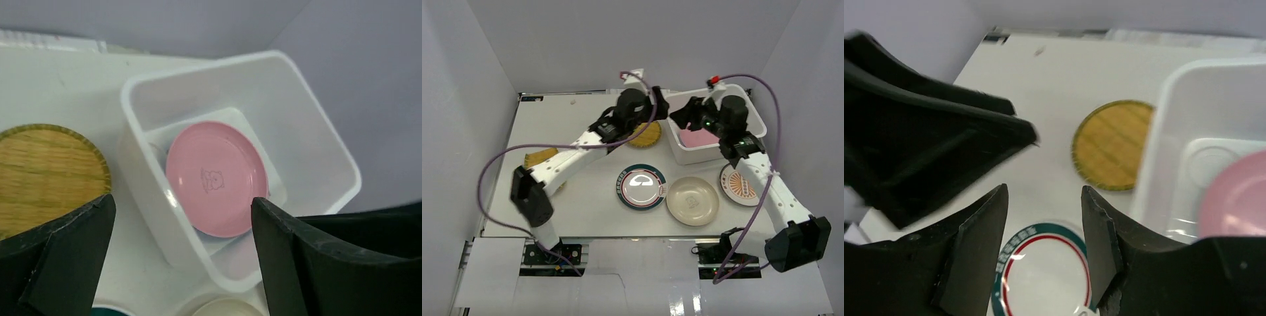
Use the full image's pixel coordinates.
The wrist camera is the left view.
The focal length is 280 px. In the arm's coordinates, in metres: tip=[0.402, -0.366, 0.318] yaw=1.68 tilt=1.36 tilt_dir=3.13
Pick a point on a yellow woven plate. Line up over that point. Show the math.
Yellow woven plate: at (38, 176)
Going straight down, the gripper lands at: (88, 262)
Offset right in the picture: about -0.087 m
Offset up in the picture: about 0.109 m
Picture right, in the arm's axes = (cos(yaw), sin(yaw)) = (cos(1.68), sin(1.68)) = (-0.109, 0.994)
Picture up, in the arm's axes = (-sin(yaw), cos(yaw)) = (-0.994, -0.109)
Move = offset right * picture right + offset up * picture up = -0.087 * (-0.109, 0.994) + 0.109 * (-0.994, -0.109) = (-0.099, -0.098) m
Target = tip + move = (0.402, -0.366) + (-0.099, -0.098) = (0.303, -0.464) m
Distance to move = sqrt((-0.099)^2 + (-0.098)^2) = 0.139 m
Lined up before moving (within 0.02 m)? 0.139 >= 0.02, so no
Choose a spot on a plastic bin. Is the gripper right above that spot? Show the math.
Plastic bin: at (323, 141)
Going straight down, the gripper lands at: (88, 262)
Offset right in the picture: about 0.336 m
Offset up in the picture: about 0.208 m
Picture right, in the arm's axes = (cos(yaw), sin(yaw)) = (cos(1.68), sin(1.68)) = (-0.109, 0.994)
Picture up, in the arm's axes = (-sin(yaw), cos(yaw)) = (-0.994, -0.109)
Move = offset right * picture right + offset up * picture up = 0.336 * (-0.109, 0.994) + 0.208 * (-0.994, -0.109) = (-0.243, 0.311) m
Target = tip + move = (0.402, -0.366) + (-0.243, 0.311) = (0.159, -0.055) m
Distance to move = sqrt((-0.243)^2 + 0.311^2) = 0.395 m
Lined up (within 0.02 m)? 0.395 >= 0.02, so no
